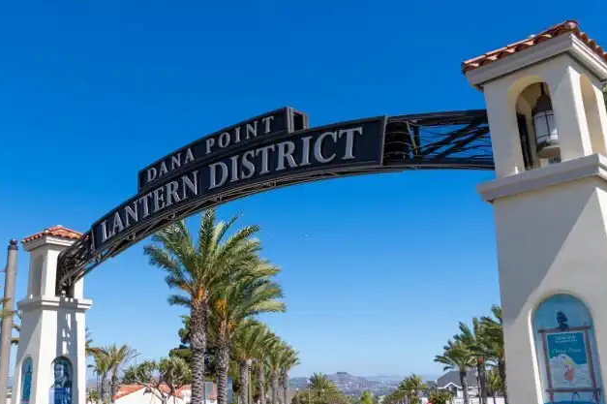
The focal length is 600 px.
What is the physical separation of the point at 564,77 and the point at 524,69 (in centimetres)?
53

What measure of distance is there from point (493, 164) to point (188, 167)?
667 centimetres

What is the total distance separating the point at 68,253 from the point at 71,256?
0.50 feet

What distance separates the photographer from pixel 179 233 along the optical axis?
2562 centimetres

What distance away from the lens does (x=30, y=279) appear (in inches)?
672

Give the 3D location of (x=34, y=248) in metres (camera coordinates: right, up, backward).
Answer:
(-8.22, -1.42, -17.37)

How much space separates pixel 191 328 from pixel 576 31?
22344mm

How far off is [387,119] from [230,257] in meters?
17.1

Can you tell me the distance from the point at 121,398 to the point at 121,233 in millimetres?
32976

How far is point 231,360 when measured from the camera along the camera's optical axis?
54115 mm

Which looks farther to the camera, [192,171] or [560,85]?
[192,171]

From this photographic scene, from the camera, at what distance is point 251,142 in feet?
40.0

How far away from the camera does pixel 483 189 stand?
26.7 feet

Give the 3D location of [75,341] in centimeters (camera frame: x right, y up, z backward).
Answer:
(-668, -410, -1682)

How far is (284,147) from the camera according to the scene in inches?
458

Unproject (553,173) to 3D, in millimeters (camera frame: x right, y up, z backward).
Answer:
(2958, 335, -7605)

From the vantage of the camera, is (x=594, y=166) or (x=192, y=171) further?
(x=192, y=171)

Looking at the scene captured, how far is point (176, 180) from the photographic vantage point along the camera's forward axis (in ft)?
44.2

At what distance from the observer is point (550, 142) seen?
8.47 metres

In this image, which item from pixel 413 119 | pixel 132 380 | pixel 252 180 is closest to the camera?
pixel 413 119

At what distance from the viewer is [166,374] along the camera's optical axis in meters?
33.5

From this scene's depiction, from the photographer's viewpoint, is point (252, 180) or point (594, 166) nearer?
point (594, 166)

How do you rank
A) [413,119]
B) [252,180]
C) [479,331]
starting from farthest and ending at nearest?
[479,331]
[252,180]
[413,119]
